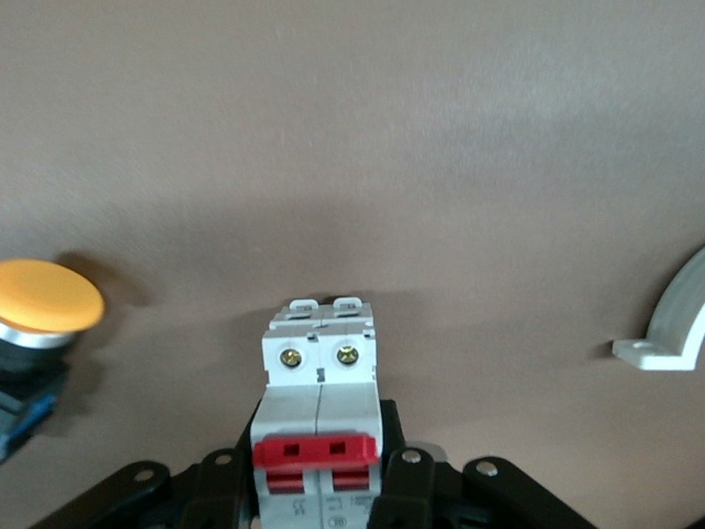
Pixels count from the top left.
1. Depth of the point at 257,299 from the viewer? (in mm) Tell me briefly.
Looks like 177 millimeters.
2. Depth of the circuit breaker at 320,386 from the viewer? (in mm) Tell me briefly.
Looks like 135 millimeters.
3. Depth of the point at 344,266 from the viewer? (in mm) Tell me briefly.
Looks like 176 millimeters.
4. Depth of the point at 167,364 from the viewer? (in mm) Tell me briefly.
Looks like 182 millimeters.
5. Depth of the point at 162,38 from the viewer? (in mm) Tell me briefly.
Looks like 157 millimeters.
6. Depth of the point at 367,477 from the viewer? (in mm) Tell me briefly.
Looks like 117 millimeters.
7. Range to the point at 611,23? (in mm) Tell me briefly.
Somewhere near 161 millimeters.
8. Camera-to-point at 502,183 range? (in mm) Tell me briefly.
Somewhere near 171 millimeters.
